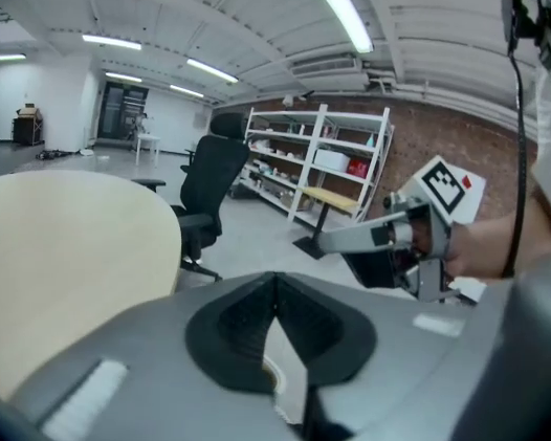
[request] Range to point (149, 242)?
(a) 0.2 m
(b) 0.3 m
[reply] (b)
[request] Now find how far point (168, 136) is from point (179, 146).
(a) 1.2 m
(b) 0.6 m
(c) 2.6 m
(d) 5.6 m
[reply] (b)
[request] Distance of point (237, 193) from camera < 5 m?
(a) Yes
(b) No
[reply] (a)
